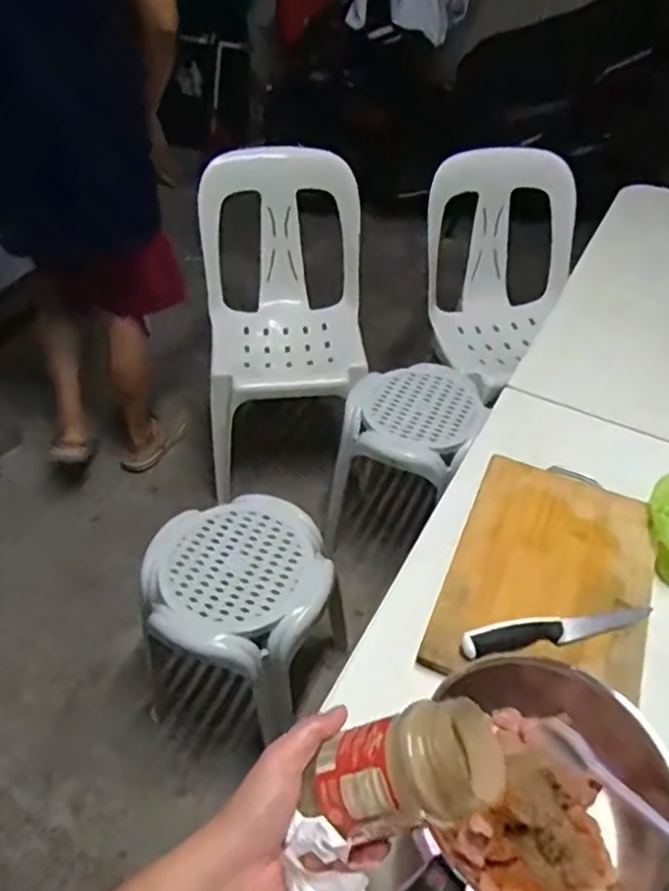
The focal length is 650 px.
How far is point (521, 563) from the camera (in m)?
0.744
